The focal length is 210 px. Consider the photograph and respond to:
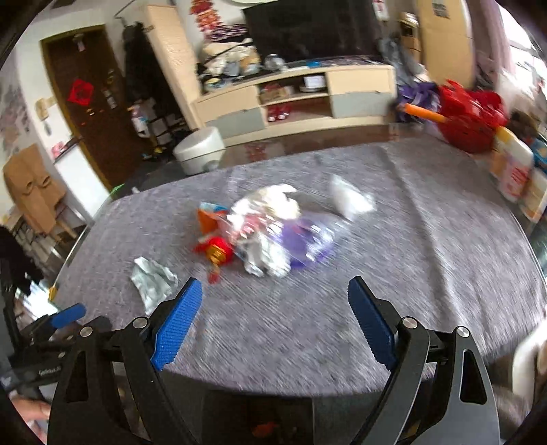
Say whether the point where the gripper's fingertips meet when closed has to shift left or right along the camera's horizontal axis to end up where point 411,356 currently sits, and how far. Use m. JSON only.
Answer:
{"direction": "right", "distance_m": 0.045}

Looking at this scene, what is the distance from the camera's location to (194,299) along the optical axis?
10.3 cm

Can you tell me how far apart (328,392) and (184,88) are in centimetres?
173.7

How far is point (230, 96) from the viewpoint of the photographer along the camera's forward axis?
1.285m

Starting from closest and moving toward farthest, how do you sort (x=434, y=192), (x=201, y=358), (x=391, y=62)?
(x=201, y=358) → (x=434, y=192) → (x=391, y=62)

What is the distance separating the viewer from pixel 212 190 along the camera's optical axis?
39.7cm

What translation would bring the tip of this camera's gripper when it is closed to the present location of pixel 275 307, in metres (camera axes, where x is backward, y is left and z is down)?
(-0.076, -0.001, 0.048)

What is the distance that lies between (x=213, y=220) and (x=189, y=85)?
157.2 centimetres

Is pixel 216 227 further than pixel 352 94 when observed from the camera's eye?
No

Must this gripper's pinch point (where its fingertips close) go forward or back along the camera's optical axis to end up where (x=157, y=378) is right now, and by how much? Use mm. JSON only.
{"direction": "back", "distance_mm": 85}

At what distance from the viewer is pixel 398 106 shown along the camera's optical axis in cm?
108.8

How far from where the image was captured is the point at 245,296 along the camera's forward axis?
22.3cm

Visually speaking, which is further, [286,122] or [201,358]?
[286,122]

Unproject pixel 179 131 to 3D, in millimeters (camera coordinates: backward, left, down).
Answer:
(-1836, 954, -955)

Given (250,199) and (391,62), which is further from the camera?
(391,62)

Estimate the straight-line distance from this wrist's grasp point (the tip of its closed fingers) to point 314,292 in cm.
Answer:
9.3

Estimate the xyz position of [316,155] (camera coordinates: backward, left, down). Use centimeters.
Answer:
(-39.0, -8.4, -13.6)

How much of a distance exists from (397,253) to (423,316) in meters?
0.079

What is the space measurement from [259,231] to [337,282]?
9.9 centimetres

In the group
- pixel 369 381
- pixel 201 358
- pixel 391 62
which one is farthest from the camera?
pixel 391 62

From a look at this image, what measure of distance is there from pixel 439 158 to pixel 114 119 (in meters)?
2.721

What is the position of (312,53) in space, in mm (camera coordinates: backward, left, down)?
(-1246, -315, -1375)

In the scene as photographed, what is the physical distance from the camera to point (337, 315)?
0.182 m

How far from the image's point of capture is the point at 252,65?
4.303 ft

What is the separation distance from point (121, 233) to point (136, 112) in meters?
1.998

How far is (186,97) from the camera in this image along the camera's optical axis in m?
1.253

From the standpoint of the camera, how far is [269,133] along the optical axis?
147.8 centimetres
